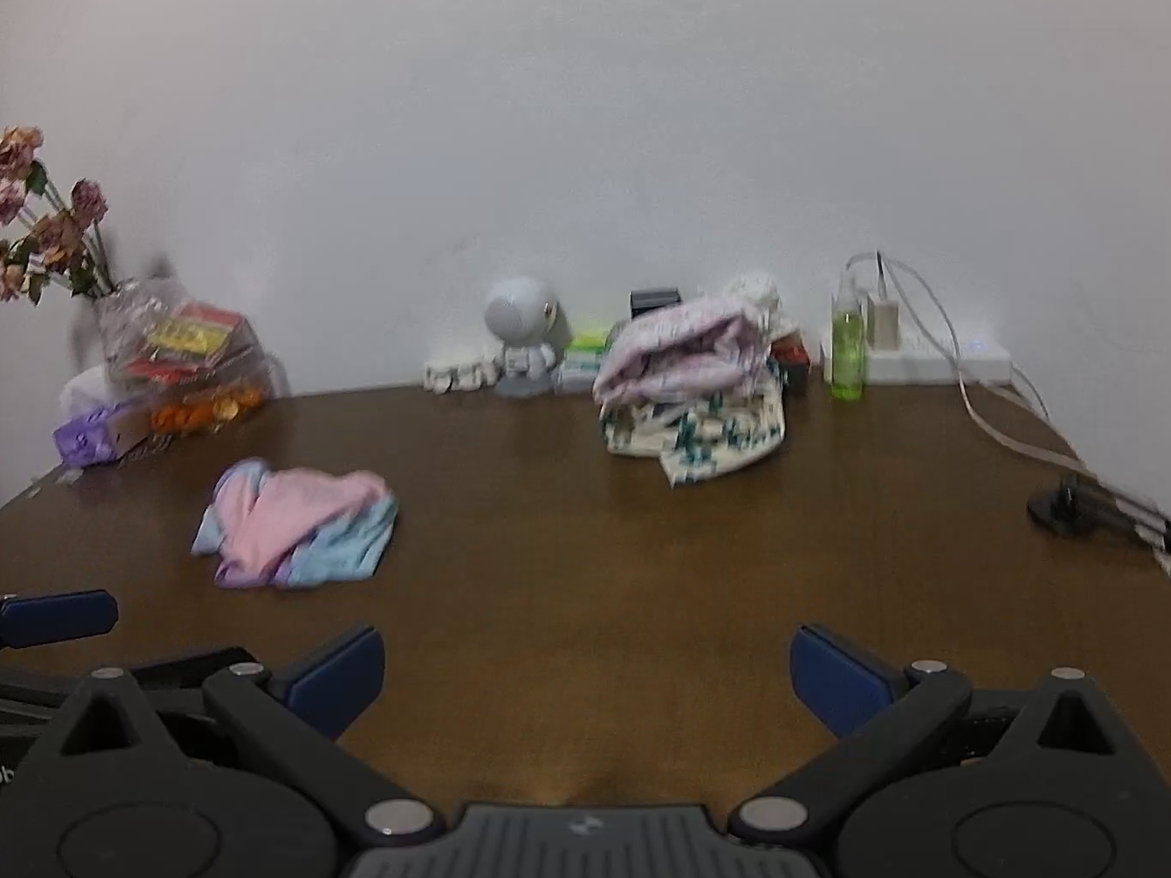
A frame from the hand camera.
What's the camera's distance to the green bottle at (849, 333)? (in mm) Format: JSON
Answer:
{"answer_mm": 585}
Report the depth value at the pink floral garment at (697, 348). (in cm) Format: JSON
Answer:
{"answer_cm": 50.8}
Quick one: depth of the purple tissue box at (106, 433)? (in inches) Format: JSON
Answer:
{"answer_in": 29.7}
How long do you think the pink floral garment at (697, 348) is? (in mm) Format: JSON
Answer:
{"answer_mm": 133}
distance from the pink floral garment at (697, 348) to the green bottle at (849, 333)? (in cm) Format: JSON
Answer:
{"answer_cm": 18.9}
